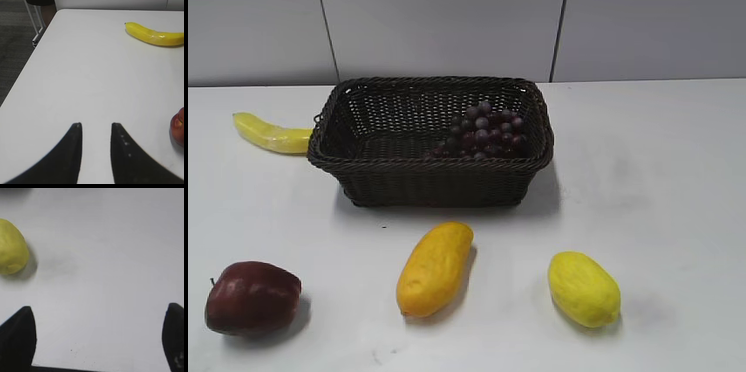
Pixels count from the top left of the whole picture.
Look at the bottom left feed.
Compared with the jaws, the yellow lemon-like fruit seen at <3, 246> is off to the left.
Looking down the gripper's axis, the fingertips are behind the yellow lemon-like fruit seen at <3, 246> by 204 mm.
